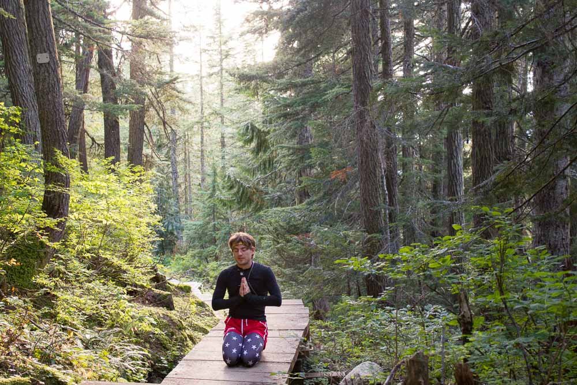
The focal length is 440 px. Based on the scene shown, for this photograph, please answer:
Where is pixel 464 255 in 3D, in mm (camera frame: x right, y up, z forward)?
(1722, -622, 4281)

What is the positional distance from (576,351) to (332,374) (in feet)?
8.11

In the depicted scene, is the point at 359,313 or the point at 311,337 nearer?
the point at 359,313

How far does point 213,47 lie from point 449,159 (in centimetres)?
2395

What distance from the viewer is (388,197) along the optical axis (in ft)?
41.5

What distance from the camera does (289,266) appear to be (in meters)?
15.1

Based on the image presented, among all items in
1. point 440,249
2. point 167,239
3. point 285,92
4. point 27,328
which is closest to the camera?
point 440,249

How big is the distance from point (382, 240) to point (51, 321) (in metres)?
7.22

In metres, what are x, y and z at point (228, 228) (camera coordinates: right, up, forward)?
(-3.09, -1.85, 22.61)

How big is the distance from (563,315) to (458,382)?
3.44 feet

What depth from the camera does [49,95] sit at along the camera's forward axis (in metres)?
6.70

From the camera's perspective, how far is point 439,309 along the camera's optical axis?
4828mm

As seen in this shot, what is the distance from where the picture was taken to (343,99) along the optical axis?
12.7m

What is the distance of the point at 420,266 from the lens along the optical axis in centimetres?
389

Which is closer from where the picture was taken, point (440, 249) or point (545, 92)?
point (440, 249)

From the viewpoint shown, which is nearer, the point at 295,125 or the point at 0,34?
the point at 0,34

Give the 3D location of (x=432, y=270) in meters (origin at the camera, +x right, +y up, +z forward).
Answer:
(1.30, -0.70, 3.95)

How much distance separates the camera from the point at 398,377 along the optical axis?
4.07 metres

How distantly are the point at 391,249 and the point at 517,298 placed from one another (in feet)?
22.5

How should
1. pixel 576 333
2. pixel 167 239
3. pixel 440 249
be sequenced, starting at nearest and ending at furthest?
pixel 576 333 → pixel 440 249 → pixel 167 239

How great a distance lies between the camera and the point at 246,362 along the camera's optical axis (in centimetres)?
477

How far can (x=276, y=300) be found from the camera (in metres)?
5.07

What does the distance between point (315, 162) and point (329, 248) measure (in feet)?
13.2
